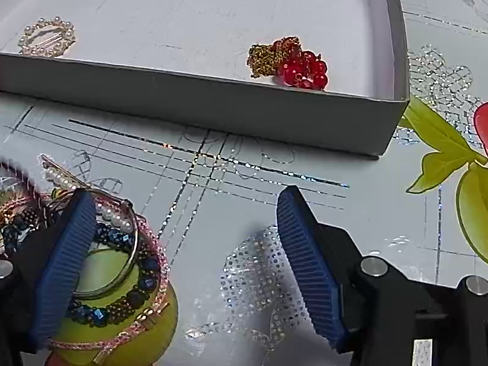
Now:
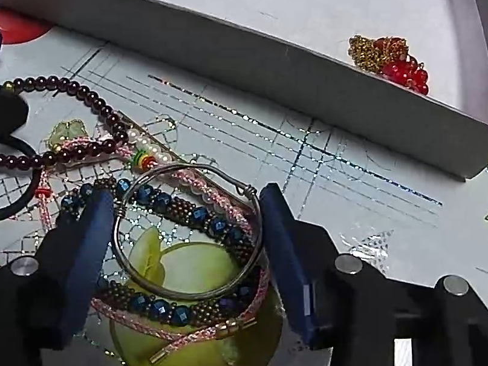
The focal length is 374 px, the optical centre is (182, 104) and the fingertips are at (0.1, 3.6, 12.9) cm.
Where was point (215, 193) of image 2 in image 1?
[115, 208]
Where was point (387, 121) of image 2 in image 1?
[276, 118]
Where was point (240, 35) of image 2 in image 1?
[139, 75]
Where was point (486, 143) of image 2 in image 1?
[381, 117]
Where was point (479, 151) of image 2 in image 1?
[377, 126]
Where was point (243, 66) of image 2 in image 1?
[145, 99]
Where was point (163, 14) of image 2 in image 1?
[78, 70]
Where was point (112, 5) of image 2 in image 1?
[39, 68]
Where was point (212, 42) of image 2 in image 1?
[119, 84]
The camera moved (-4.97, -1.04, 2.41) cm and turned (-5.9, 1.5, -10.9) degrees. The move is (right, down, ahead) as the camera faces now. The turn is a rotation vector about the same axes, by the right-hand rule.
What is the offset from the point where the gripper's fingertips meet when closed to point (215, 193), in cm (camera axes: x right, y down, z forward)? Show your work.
Match in image 1: (115, 208)
Lens distortion: small
Corrected for the turn = (115, 208) rotated by (5.9, -1.5, 10.9) degrees = (92, 153)
Disparity in x = 92 - 215 = -123 px
Pixels from centre = 92 - 182 = -90 px
Depth = (focal length × move right - pixels from centre × move ahead) / disparity = (374 × (-4.97) - (-90) × 2.41) / (-123) = (-1858.78 - (-216.9)) / (-123) = -1641.88 / (-123) = 13.3 cm
Right of the camera = (x - centre x) × depth / focal length = (215 - 182) × 13.3 / 374 = 1.2 cm
Down from the camera = (y - centre y) × depth / focal length = (193 - 104) × 13.3 / 374 = 3.2 cm
Offset = (right, down, depth) - fingertips = (1.2, 3.2, 13.3) - (0.1, 3.6, 12.9) = (1.1, -0.4, 0.4) cm
Between the fingers? yes
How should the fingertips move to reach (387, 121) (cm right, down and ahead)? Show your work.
Match in image 1: (276, 118)
Lens distortion: too large to triangulate
Depth ≈ 13.2 cm
Right of the camera ≈ 8.1 cm
Down from the camera ≈ 0.7 cm
Offset = (right, down, depth) - fingertips = (8.1, 0.7, 13.2) - (0.1, 3.6, 12.9) = (8.0, -2.9, 0.3) cm
Between the fingers? no
